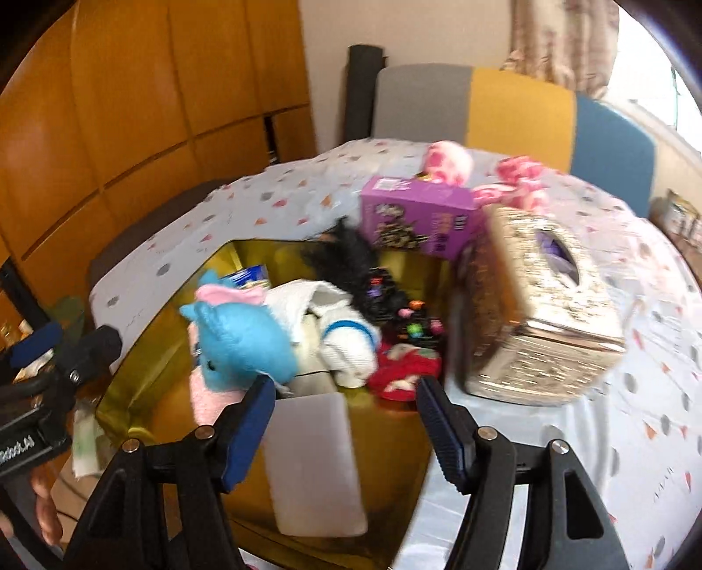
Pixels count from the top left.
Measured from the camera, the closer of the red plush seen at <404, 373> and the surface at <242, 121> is the red plush seen at <404, 373>.
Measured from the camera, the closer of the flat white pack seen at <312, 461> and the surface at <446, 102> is the flat white pack seen at <312, 461>.
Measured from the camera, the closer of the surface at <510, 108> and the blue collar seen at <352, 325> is the blue collar seen at <352, 325>.
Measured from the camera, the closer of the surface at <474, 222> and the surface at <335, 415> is the surface at <335, 415>.
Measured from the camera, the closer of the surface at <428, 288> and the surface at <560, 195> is the surface at <428, 288>.
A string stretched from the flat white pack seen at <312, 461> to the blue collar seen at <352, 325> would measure 10.7 cm.
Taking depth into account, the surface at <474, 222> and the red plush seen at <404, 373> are 16.5 cm apart.
